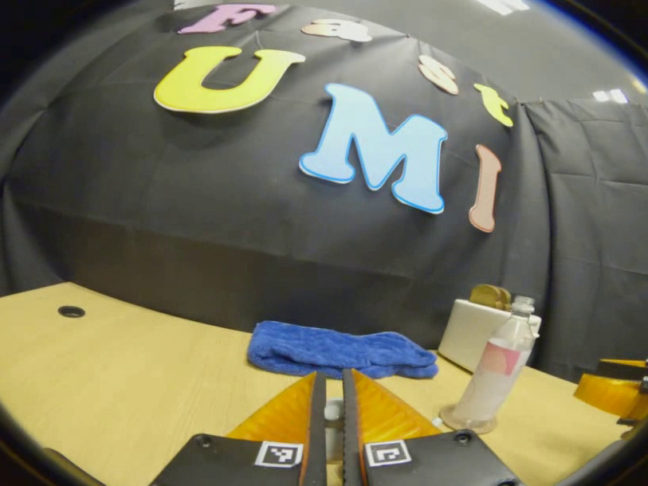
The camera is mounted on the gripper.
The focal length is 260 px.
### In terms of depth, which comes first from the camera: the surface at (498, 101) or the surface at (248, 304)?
The surface at (248, 304) is closer.

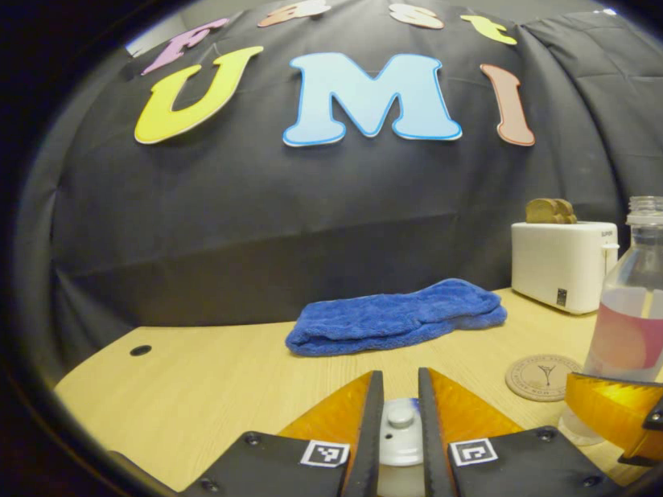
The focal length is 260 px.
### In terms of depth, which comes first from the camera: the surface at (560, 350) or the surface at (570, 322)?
The surface at (560, 350) is closer.

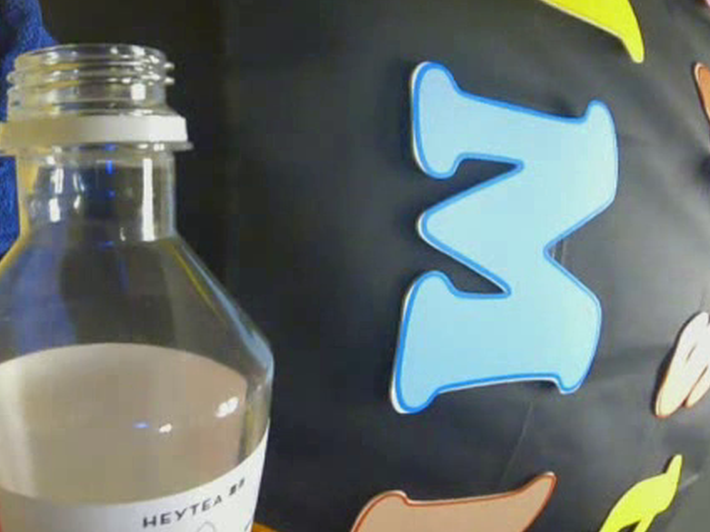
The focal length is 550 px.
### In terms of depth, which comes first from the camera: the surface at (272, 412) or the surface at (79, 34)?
The surface at (79, 34) is closer.

